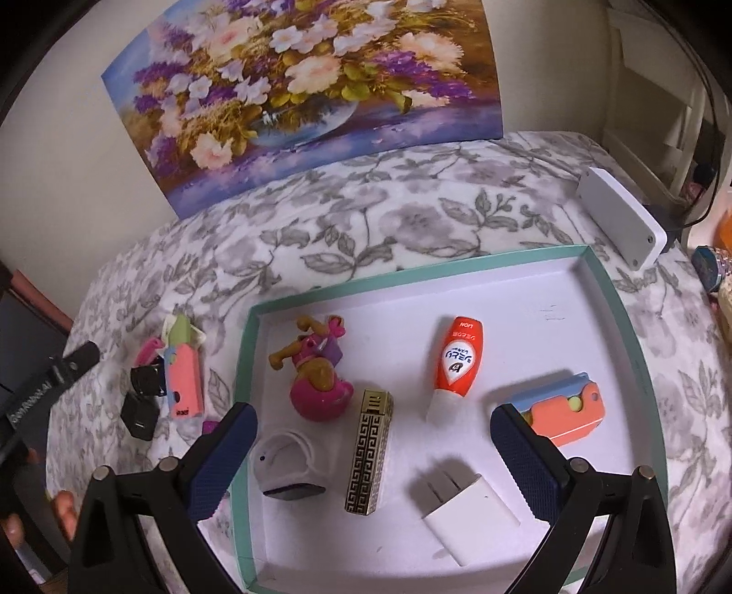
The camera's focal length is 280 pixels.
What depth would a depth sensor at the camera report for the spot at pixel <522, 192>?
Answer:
Roughly 25.4 centimetres.
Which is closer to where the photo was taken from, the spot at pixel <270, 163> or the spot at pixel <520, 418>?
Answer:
The spot at pixel <520, 418>.
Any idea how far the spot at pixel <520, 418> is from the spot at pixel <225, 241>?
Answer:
Roughly 38.9 centimetres.
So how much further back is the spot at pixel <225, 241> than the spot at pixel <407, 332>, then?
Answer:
Roughly 13.1 centimetres.
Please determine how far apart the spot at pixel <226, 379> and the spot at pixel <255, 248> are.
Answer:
Roughly 15.5 centimetres.
